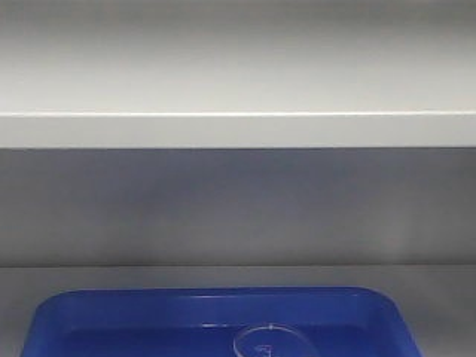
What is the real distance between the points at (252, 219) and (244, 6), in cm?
22.3
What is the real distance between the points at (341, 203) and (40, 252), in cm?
33.4
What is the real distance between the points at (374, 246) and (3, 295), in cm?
40.1
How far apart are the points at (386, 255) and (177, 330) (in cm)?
26.9
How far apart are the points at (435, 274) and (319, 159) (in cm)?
17.7
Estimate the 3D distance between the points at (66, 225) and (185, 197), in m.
0.134
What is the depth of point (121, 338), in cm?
67.9
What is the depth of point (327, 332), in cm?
68.8
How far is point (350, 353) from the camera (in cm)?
66.0
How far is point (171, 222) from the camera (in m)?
0.804
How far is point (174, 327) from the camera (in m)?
0.691
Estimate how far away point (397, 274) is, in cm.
79.0
